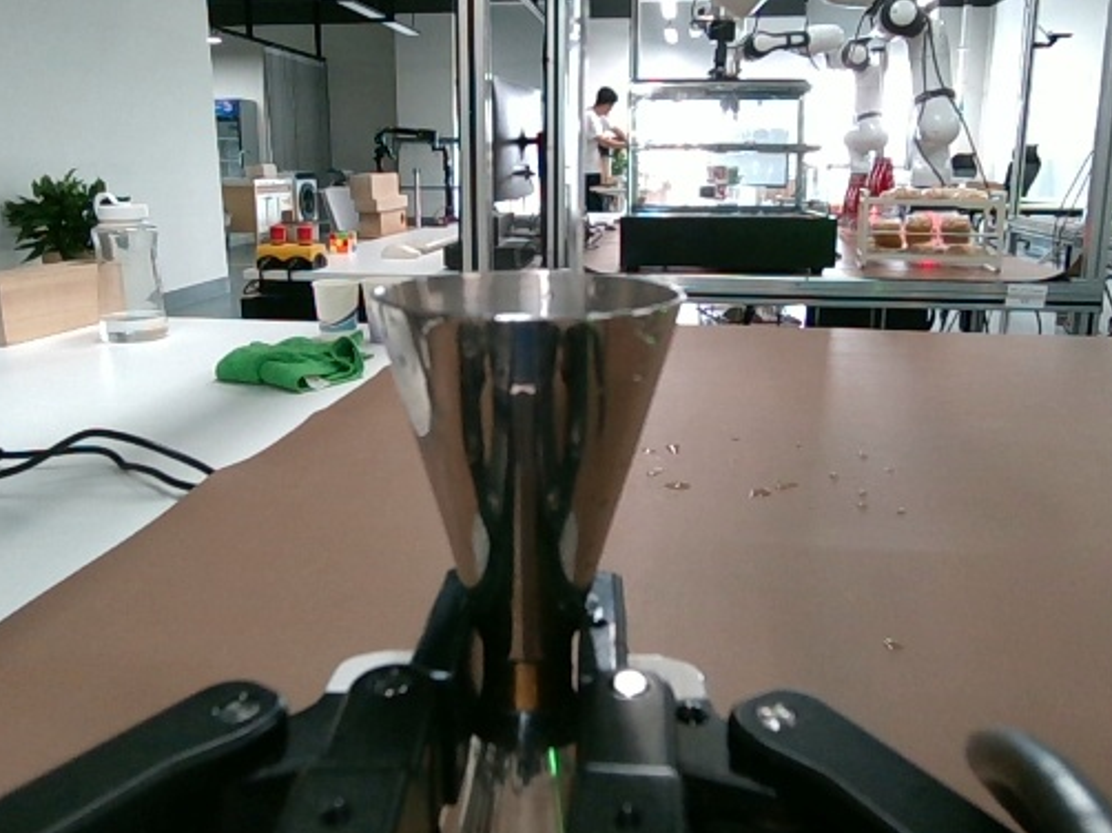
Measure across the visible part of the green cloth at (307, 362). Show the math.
Physical size ≈ 17.3 cm
Endpoints: (215, 371), (365, 358)
Size in the image = √((365 - 215)² + (371 - 358)²) = 151 px
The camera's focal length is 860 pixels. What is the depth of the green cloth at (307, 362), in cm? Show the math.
Distance = focal length × physical size / size in the image = 860 × 17.3 / 151 = 98.5 cm
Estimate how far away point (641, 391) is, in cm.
12.3
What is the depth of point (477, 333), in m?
0.11
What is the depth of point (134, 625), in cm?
45.6
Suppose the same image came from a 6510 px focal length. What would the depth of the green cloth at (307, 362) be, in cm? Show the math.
Distance = focal length × physical size / size in the image = 6510 × 17.3 / 151 = 745.8 cm
